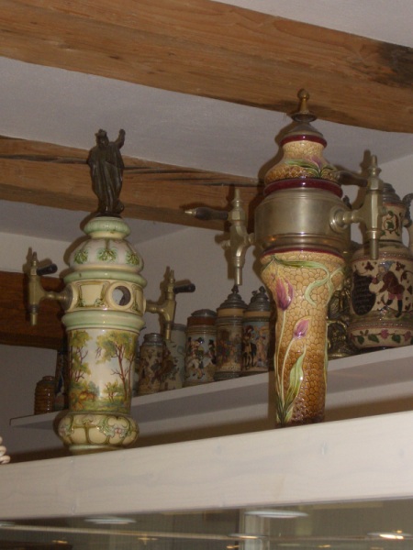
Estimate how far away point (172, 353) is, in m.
3.865
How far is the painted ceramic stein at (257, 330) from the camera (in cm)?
358.6
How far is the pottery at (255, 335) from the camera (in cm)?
358.6
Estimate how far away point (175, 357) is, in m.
3.865
